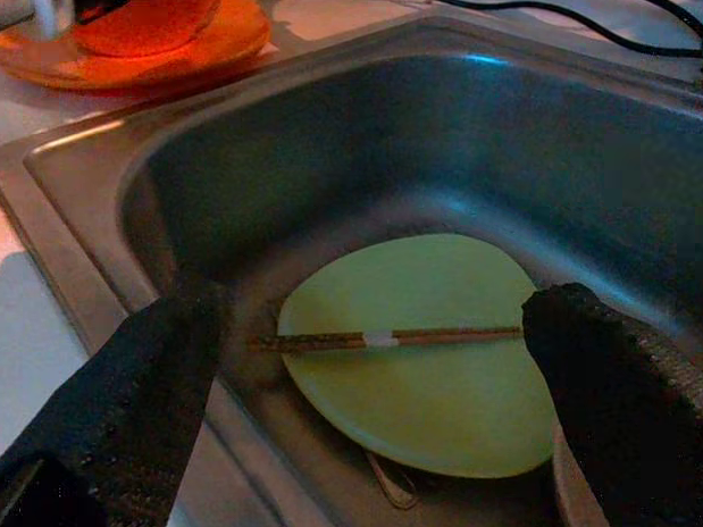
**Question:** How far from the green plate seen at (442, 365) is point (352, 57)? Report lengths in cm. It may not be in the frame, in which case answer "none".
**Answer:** approx. 26.7 cm

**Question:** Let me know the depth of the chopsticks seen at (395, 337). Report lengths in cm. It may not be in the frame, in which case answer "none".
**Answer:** approx. 35.9 cm

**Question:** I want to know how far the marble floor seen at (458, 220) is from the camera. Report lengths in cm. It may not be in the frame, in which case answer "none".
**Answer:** none

